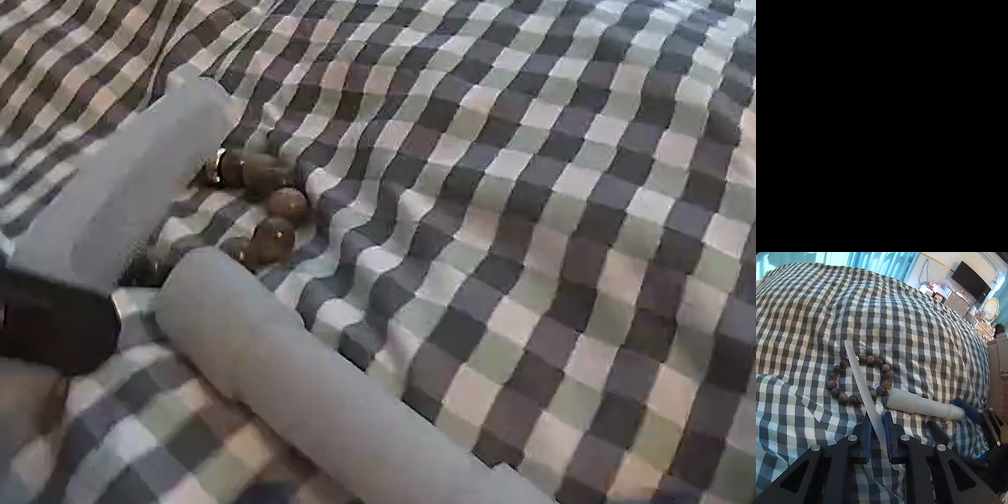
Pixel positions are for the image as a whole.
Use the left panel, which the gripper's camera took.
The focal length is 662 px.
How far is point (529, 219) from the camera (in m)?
0.155
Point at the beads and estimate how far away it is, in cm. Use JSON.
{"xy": [277, 205], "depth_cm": 17.7}
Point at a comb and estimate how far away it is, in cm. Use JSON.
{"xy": [131, 209], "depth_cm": 12.7}
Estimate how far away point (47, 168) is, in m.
0.209
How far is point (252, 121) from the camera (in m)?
0.206
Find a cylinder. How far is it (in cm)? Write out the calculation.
Pixel: (387, 433)
Edge pixels: (362, 500), (424, 417)
Span in pixels = √((424 − 362)² + (500 − 417)²) = 104 px
Actual span ≈ 1.8 cm
Depth = focal length × actual span ÷ span in pixels = 662 × 1.8 ÷ 104 = 11.5 cm
